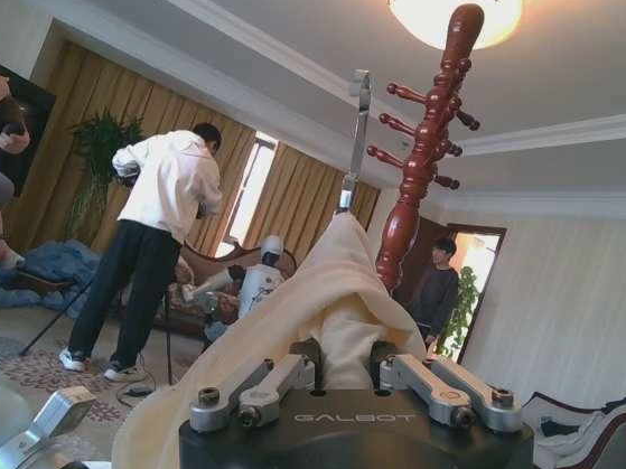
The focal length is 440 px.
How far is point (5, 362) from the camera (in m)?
2.237
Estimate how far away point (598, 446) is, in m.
2.622
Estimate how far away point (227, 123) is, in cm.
509.5
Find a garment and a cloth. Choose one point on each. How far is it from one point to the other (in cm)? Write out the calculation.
Garment: at (142, 253), depth ≈ 251.1 cm
Cloth: at (178, 180), depth ≈ 252.5 cm
Gap across the image ≈ 46.7 cm
Depth gap = 252.5 - 251.1 = 1.4 cm
Straight-line distance = sqrt(gap across the image^2 + depth gap^2) = sqrt(46.7^2 + 1.4^2) = 46.7 cm
